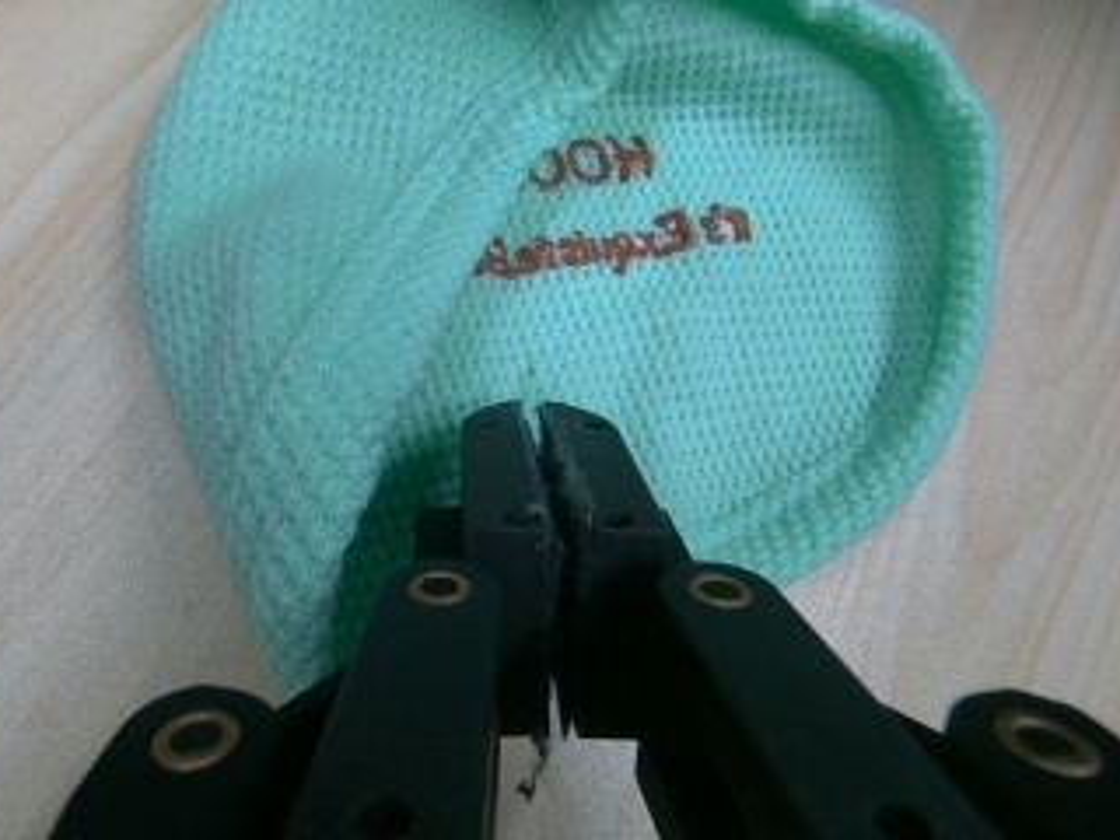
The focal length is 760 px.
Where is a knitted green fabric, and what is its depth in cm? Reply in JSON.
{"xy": [621, 208], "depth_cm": 11.5}
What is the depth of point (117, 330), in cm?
11.1
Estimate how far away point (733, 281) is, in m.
0.114
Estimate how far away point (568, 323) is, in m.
0.106
